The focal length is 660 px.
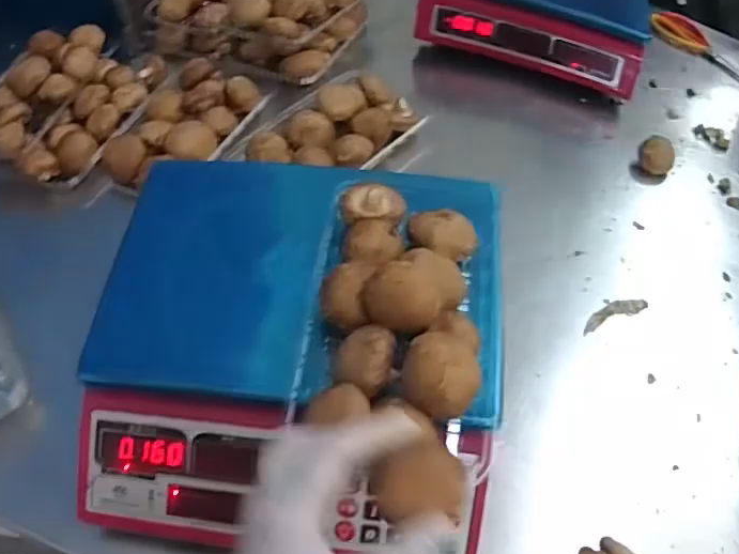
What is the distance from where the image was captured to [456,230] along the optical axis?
468mm

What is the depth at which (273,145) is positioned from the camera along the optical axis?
2.205 feet

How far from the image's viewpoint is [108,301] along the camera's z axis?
45.8 cm

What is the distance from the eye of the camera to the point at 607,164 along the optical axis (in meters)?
0.761

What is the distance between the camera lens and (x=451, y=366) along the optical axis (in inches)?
14.85

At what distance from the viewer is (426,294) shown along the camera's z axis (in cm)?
41.0

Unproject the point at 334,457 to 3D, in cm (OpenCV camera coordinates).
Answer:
(-1.6, 8.1, 28.9)

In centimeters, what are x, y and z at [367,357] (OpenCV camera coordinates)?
(-0.1, 4.8, 39.1)

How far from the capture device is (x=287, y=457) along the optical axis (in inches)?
11.77

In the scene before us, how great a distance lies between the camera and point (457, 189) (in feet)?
1.723

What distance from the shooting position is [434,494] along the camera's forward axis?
0.284 m
